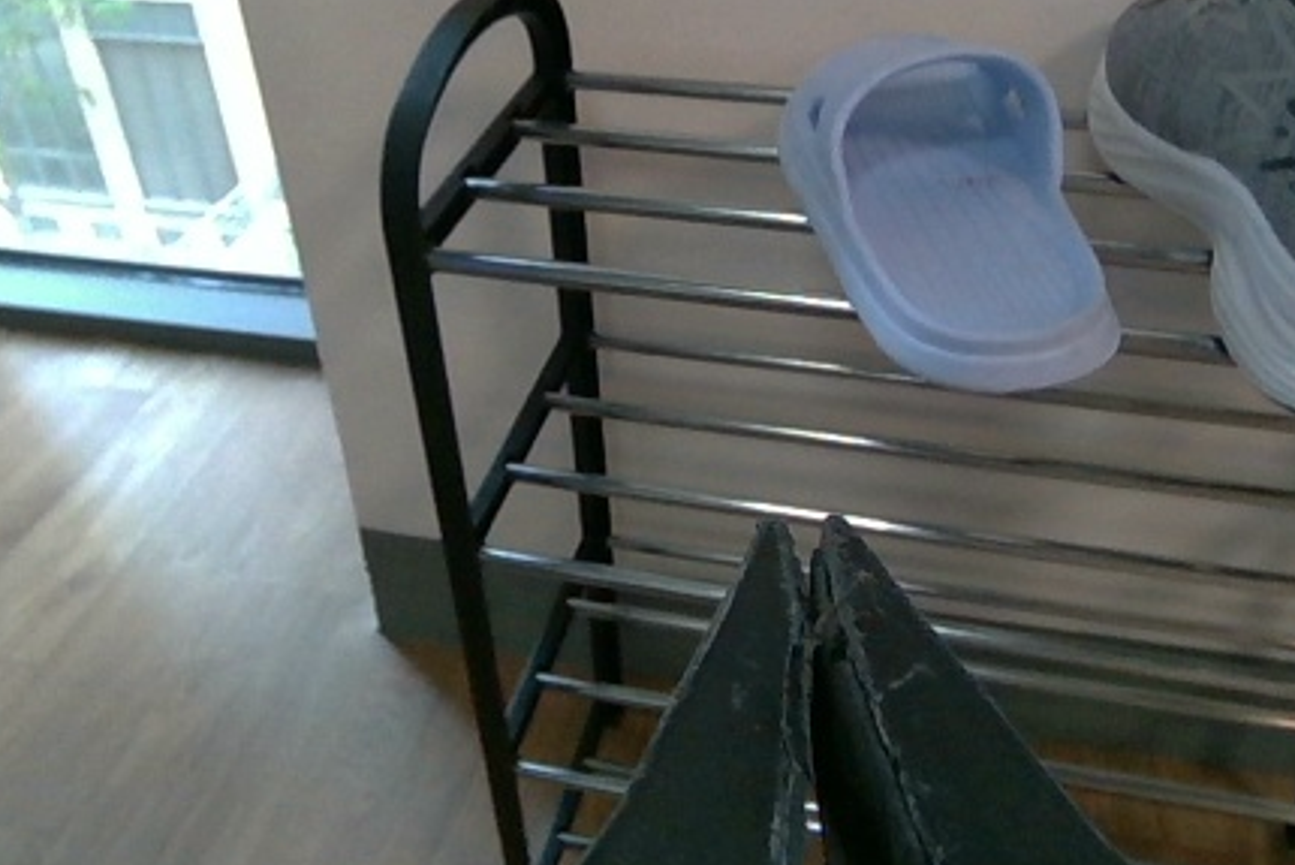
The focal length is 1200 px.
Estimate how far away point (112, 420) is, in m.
1.198
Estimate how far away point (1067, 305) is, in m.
0.380
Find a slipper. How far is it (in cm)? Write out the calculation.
Position in the image: (920, 137)
Edge pixels: (825, 251), (1057, 185)
Size in the image = √((1057 − 825)² + (251 − 185)²) = 241 px
Physical size ≈ 8.9 cm
Distance from the camera = focal length × physical size ÷ size in the image = 1200 × 8.9 ÷ 241 = 44.3 cm
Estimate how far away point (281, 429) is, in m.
1.183
